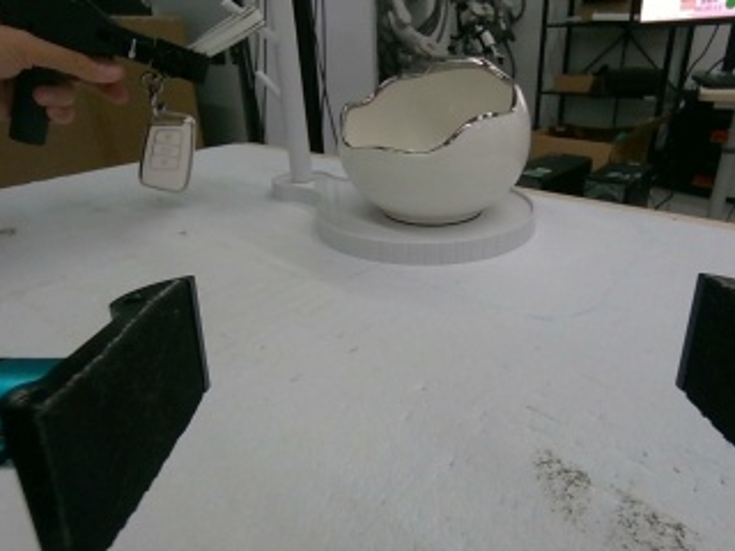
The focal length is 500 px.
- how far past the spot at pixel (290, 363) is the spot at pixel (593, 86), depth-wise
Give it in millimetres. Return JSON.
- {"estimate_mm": 2484}
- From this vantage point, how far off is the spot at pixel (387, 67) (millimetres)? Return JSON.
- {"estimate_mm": 2613}
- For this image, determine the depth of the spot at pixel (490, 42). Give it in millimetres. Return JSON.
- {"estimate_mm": 2811}
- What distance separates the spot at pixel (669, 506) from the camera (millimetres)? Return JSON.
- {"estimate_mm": 149}
